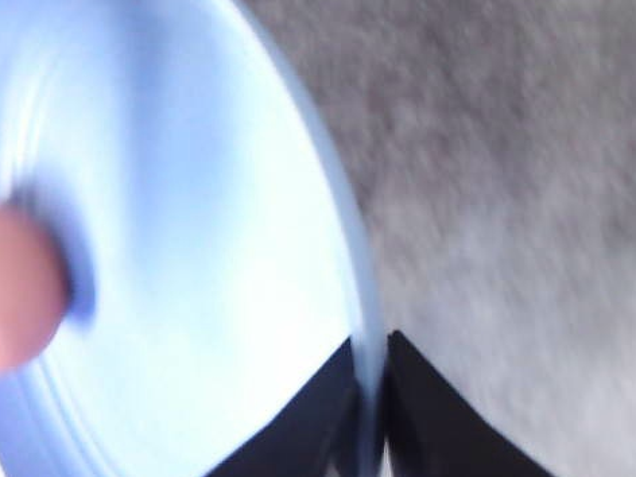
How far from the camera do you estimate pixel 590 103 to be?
159 mm

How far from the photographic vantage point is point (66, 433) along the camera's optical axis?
215 millimetres

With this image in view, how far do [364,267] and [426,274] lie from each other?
105mm

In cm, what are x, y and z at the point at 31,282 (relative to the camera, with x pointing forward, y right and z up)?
(19.8, -8.7, -1.3)

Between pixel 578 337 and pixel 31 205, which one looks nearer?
pixel 578 337

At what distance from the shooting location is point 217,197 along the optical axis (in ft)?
0.514

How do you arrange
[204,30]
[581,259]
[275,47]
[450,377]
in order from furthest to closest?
1. [450,377]
2. [581,259]
3. [204,30]
4. [275,47]

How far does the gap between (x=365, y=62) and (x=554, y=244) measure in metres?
0.089

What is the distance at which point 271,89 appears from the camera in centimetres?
9.5

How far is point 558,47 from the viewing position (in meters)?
0.163

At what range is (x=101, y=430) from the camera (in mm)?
207

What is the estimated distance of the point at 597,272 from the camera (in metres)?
0.164

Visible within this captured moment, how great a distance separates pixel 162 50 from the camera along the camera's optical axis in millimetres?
154

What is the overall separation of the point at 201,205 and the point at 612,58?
0.379ft

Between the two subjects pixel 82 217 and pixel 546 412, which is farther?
pixel 82 217

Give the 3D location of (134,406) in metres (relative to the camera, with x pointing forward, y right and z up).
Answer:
(0.198, -0.056, -0.051)

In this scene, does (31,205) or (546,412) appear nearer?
(546,412)

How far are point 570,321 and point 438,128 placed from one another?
0.071 meters

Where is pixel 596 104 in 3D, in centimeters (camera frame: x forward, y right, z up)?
(15.8, 7.5, 3.6)

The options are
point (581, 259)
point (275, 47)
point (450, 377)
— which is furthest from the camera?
point (450, 377)

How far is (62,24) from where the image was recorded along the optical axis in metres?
0.174

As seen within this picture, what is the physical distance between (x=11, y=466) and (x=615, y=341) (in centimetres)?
19.1

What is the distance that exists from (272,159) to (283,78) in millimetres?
42
